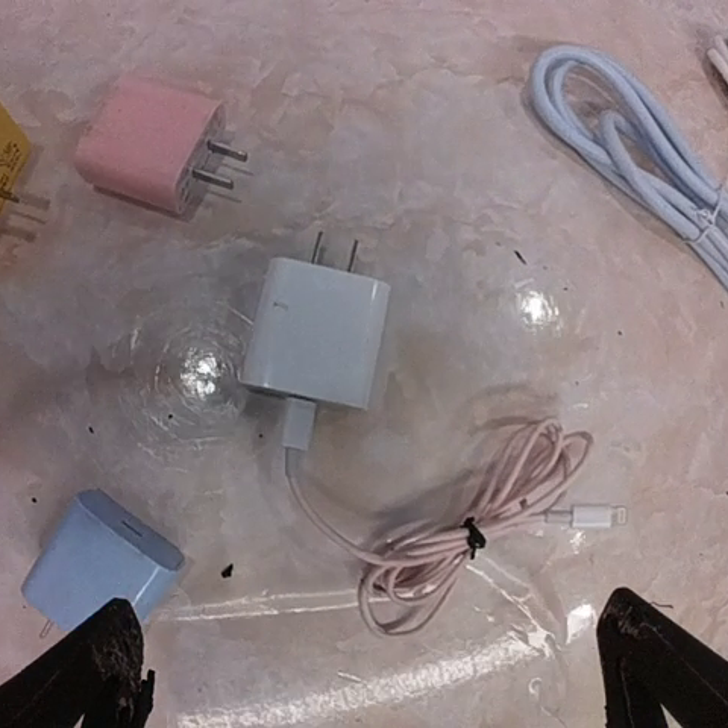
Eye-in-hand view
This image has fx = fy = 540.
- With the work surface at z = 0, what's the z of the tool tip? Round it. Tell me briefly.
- The tool tip's height over the work surface is 9 centimetres.
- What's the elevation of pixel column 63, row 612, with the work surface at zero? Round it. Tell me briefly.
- Measured up from the work surface, pixel column 63, row 612 is at 3 centimetres.
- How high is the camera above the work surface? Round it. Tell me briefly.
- The lens's height over the work surface is 19 centimetres.
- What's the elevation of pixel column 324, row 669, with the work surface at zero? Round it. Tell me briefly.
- Relative to the work surface, the height of pixel column 324, row 669 is 0 centimetres.
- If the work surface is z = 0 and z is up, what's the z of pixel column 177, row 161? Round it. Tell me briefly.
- Relative to the work surface, the height of pixel column 177, row 161 is 3 centimetres.
